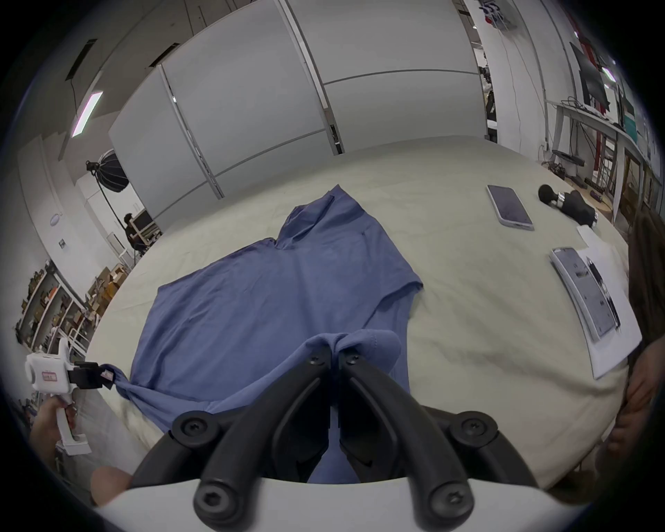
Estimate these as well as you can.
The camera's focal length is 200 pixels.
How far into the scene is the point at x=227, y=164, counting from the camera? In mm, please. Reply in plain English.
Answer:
Seen from the camera, the point at x=227, y=164 lies at a depth of 1242 mm.
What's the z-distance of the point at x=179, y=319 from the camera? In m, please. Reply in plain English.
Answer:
The point at x=179, y=319 lies at roughly 0.326 m from the camera.
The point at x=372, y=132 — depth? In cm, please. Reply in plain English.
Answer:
From where the picture was taken, the point at x=372, y=132 is about 111.1 cm away.
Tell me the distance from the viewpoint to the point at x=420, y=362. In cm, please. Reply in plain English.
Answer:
Along the camera's viewing axis, the point at x=420, y=362 is 17.5 cm out.
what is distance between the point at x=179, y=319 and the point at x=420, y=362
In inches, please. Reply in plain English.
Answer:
As the crow flies, the point at x=179, y=319 to the point at x=420, y=362 is 17.3 in.
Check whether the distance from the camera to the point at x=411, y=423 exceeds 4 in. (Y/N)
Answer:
N
